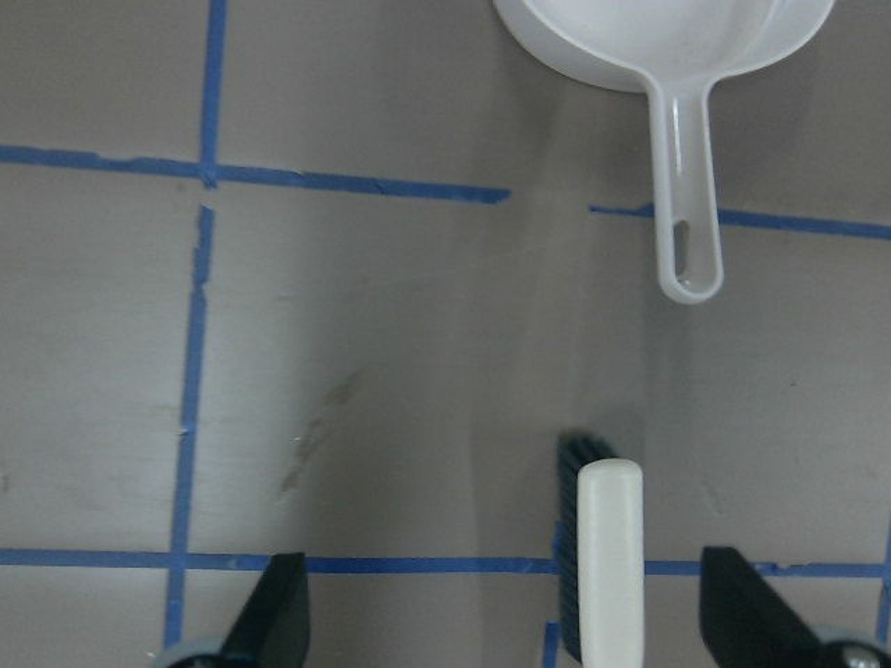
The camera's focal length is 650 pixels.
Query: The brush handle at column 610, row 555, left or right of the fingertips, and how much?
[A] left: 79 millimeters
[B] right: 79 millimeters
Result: [B]
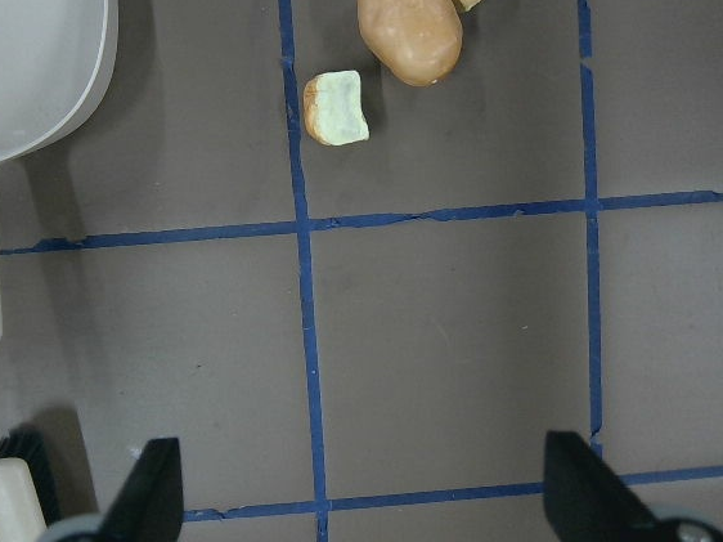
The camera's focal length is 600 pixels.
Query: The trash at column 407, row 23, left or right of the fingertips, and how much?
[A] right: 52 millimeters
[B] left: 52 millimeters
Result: [A]
